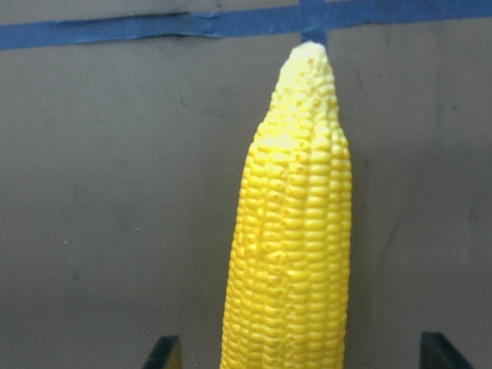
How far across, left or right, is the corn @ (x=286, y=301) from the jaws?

0.6 cm left, more or less.

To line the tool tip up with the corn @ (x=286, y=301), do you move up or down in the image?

Should be up.

